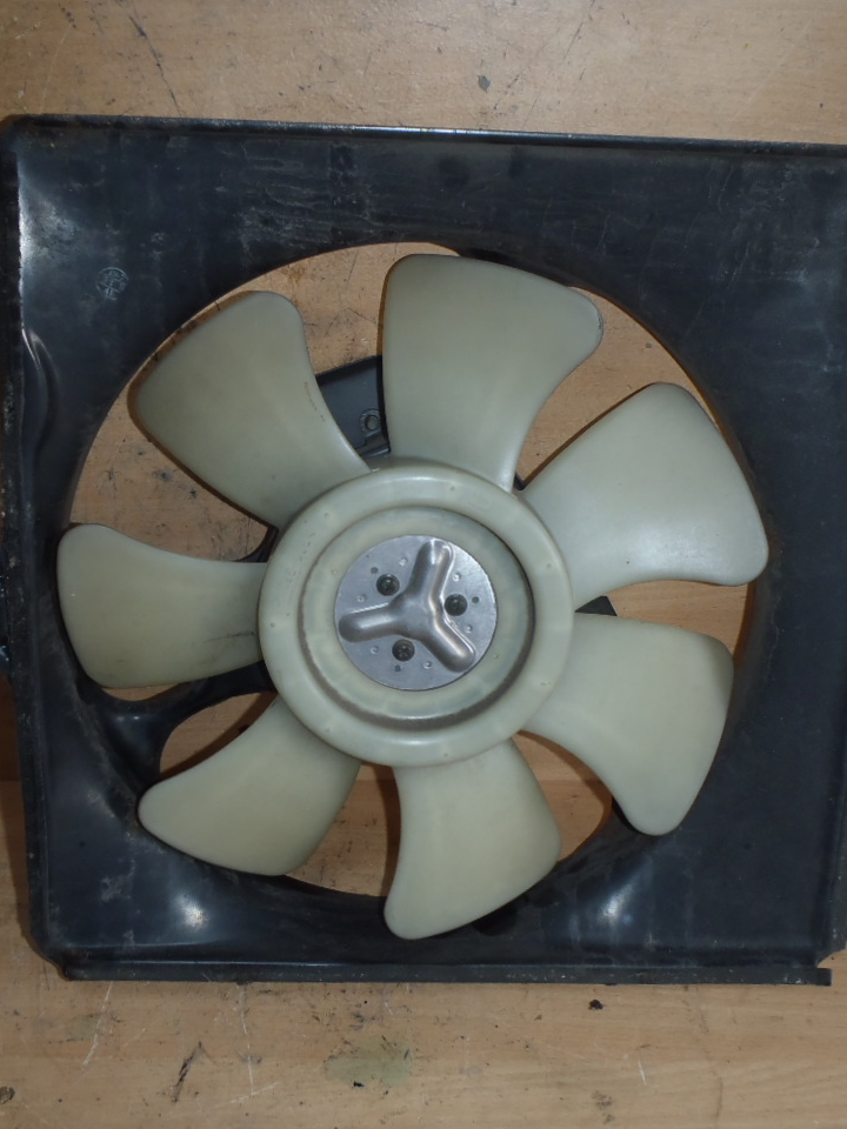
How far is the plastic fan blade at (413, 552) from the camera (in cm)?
56.7
